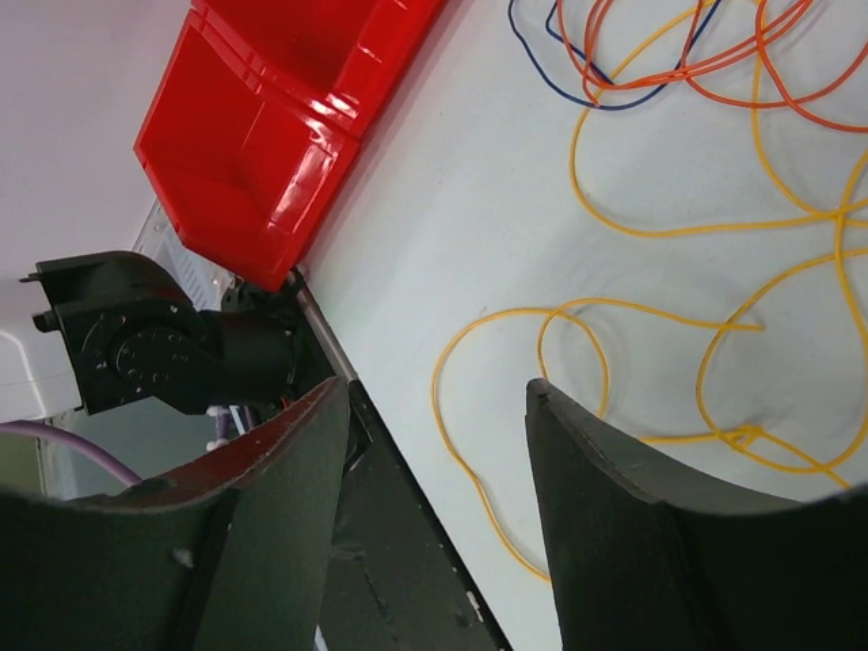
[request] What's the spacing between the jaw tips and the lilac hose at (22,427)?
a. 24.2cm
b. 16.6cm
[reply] a. 24.2cm
